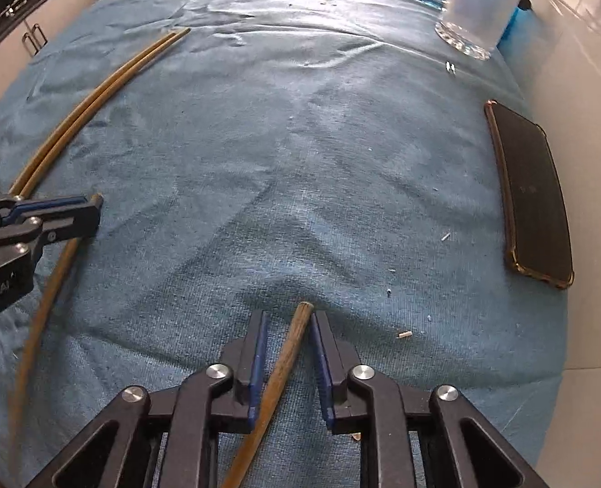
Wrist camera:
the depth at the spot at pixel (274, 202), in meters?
0.146
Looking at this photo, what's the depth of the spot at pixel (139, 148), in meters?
0.152
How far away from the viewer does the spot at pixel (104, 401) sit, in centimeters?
10.3
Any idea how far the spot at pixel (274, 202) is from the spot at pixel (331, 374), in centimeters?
9.5
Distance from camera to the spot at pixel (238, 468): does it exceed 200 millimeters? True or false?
false
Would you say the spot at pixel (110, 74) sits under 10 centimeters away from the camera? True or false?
false
